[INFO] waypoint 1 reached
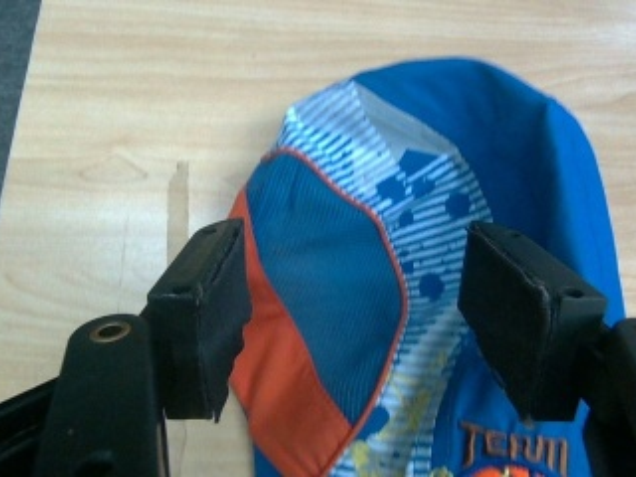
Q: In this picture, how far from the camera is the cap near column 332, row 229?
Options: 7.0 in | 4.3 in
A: 7.0 in
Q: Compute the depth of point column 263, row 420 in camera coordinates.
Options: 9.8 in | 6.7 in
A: 6.7 in
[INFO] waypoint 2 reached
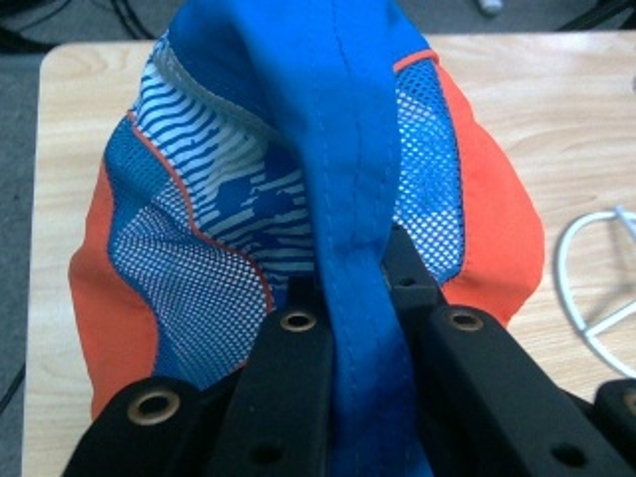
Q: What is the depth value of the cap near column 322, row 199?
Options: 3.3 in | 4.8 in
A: 3.3 in
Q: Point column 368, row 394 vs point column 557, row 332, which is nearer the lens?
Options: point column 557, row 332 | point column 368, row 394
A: point column 368, row 394
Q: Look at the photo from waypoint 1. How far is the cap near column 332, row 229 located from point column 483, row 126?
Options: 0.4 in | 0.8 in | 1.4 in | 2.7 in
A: 2.7 in
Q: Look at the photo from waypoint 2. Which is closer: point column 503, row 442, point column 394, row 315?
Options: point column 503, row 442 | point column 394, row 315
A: point column 503, row 442
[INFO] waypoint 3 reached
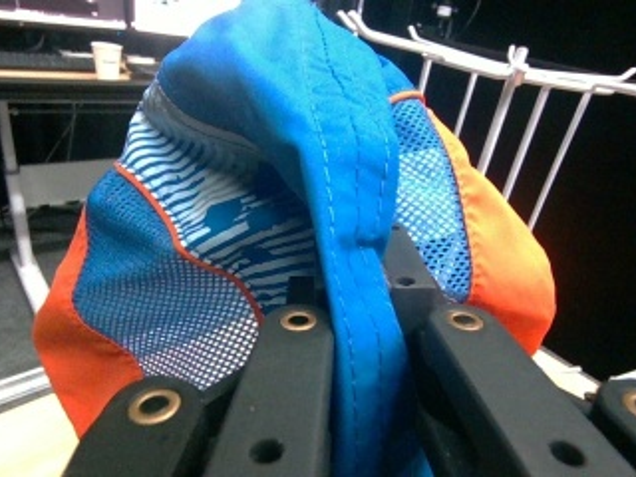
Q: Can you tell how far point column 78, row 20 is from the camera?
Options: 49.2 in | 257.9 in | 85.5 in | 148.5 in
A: 49.2 in
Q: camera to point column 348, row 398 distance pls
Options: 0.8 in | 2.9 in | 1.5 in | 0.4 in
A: 2.9 in
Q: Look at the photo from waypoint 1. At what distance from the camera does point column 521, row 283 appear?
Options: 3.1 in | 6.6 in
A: 3.1 in
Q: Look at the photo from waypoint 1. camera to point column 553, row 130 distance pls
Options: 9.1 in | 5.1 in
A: 5.1 in
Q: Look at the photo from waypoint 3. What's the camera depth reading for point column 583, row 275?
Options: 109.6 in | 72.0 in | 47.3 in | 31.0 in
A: 47.3 in
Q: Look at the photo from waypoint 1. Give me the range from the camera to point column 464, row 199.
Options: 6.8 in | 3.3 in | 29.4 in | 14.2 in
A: 6.8 in
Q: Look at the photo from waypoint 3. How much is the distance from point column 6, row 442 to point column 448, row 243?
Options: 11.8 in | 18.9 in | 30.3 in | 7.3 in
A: 18.9 in
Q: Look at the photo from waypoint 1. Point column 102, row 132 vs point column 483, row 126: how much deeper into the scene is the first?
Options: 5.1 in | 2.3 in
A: 2.3 in
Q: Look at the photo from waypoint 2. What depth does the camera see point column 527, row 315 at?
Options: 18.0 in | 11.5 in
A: 11.5 in
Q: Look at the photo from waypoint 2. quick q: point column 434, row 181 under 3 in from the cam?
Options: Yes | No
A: No
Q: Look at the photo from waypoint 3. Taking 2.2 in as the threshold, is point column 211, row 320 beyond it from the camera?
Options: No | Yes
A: Yes
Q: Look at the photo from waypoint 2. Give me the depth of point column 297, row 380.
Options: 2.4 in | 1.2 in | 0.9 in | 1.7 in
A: 2.4 in
